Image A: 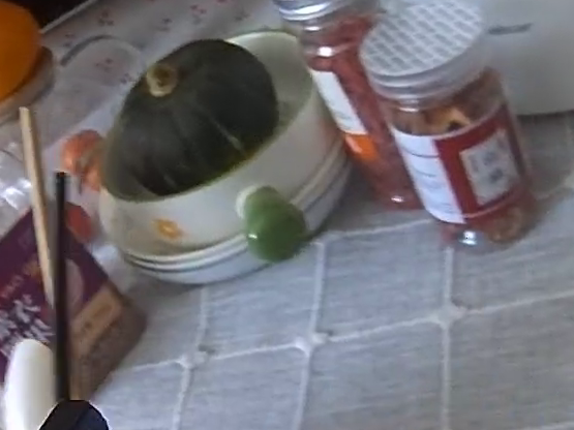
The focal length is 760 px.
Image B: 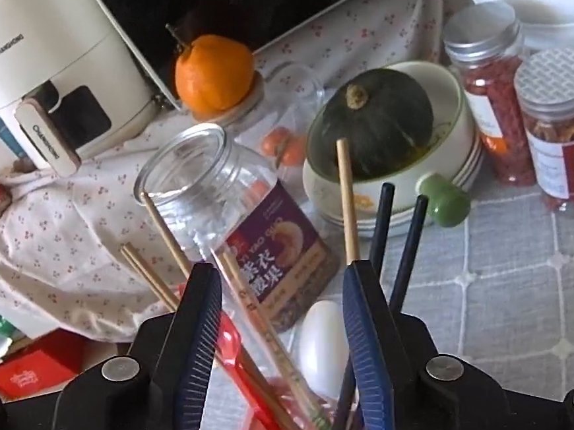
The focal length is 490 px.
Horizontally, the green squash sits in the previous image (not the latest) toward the left.
